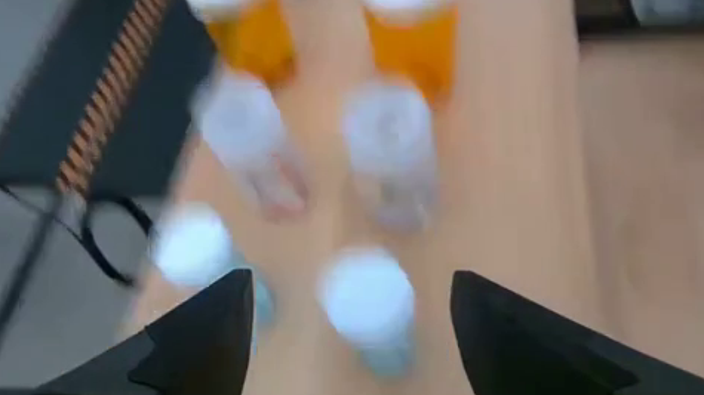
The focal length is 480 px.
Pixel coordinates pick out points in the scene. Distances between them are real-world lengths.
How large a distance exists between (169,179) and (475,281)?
1.519 meters

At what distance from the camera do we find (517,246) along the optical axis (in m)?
0.199

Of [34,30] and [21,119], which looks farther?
[34,30]

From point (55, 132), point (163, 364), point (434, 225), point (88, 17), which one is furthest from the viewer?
point (88, 17)

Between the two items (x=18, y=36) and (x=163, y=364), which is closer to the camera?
(x=163, y=364)

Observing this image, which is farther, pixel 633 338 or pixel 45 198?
pixel 45 198

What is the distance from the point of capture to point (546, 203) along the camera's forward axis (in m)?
0.207

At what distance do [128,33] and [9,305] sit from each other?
116.6 cm

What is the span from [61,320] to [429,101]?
1.440 metres

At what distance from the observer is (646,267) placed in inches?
13.09

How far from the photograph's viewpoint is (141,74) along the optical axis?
5.807 ft

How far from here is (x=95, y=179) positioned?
1.545 metres

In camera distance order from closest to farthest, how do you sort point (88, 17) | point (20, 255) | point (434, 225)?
1. point (434, 225)
2. point (20, 255)
3. point (88, 17)

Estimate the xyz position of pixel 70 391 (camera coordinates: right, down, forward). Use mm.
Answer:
(-34, 24, 54)

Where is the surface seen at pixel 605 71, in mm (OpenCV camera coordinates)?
(208, -104, 419)

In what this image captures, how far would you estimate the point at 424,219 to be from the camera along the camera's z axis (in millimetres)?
211

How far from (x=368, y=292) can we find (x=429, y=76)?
133mm

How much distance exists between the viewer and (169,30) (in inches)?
73.77

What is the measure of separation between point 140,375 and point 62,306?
5.068 ft

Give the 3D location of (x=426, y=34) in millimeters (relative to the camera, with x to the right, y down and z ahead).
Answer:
(31, -69, 211)

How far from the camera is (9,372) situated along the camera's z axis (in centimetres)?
124.8

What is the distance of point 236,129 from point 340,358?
9.7cm

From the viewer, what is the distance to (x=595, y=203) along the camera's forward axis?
36.0cm
